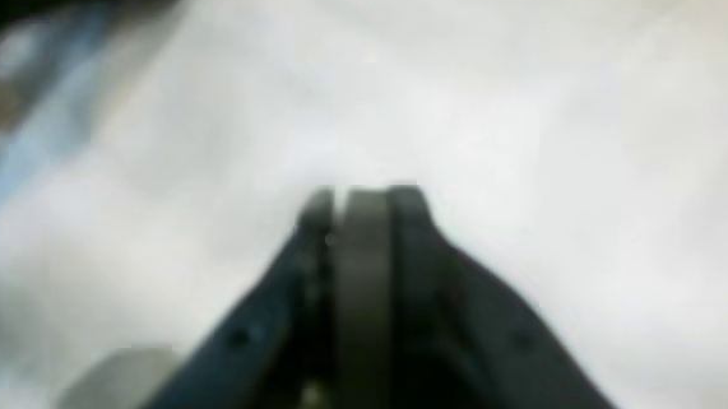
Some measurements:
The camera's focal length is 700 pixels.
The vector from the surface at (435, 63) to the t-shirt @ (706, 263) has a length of 4.9 inches.
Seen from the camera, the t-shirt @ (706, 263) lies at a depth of 8.6 inches.
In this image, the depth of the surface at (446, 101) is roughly 10.6 inches.
